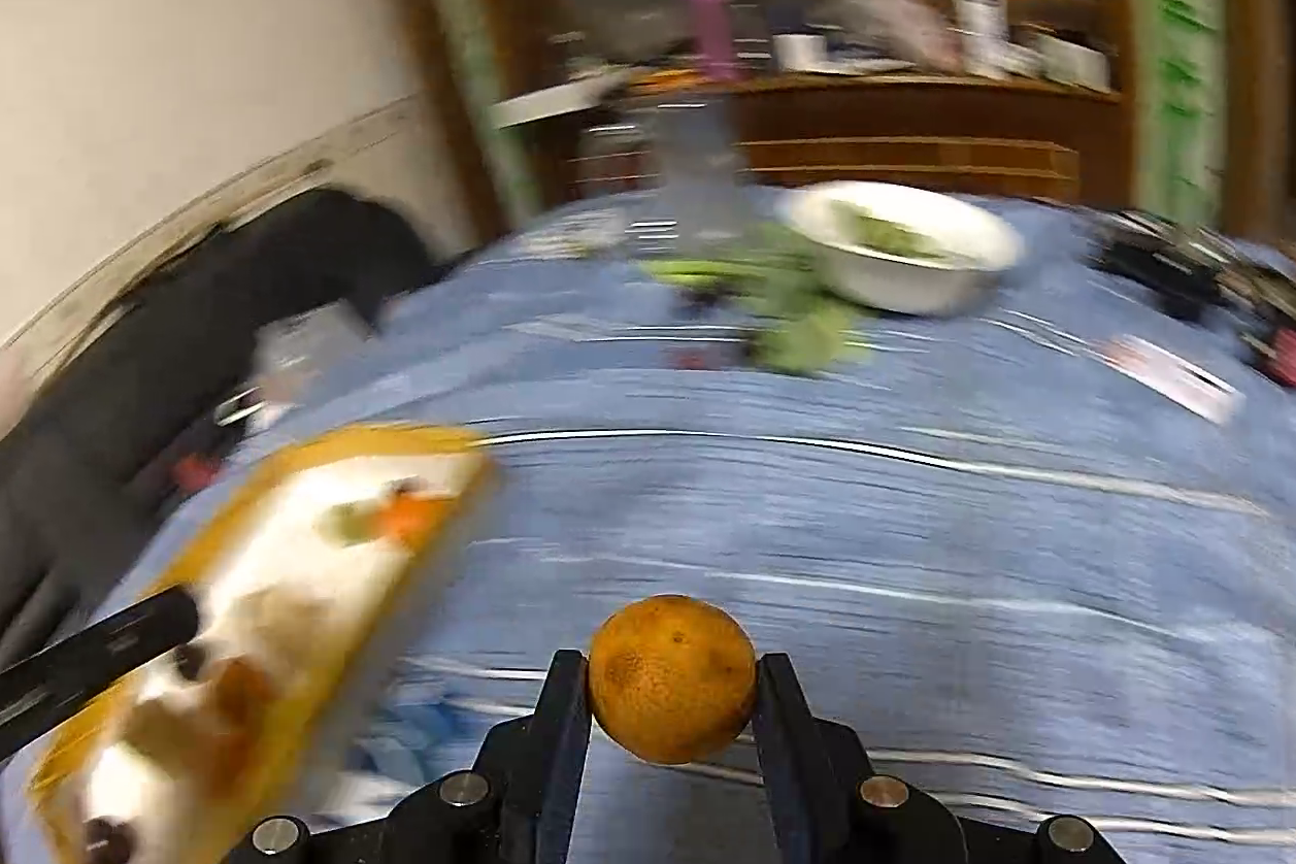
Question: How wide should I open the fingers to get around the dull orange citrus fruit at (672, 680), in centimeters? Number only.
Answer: 3.0

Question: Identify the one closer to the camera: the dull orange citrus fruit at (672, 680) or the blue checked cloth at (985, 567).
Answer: dull orange citrus fruit

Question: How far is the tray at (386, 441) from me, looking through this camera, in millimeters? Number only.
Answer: 338

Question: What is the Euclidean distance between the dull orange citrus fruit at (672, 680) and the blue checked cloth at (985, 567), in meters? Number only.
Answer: 0.184

